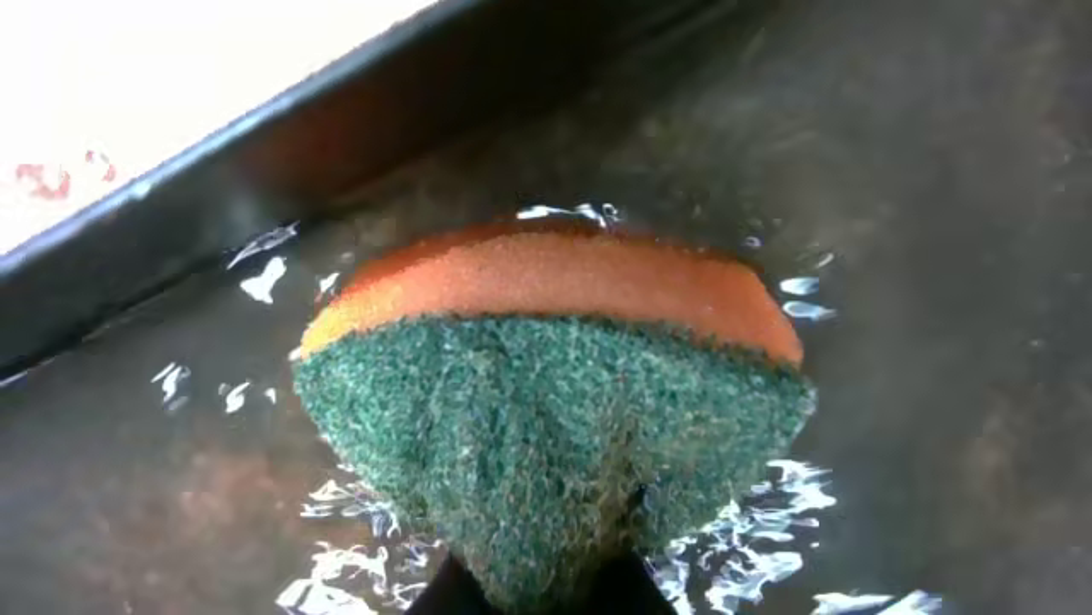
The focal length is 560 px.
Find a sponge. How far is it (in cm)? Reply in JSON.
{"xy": [558, 410], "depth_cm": 6.5}
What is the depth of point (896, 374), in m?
0.086
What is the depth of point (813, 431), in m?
0.087
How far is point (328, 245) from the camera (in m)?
0.079
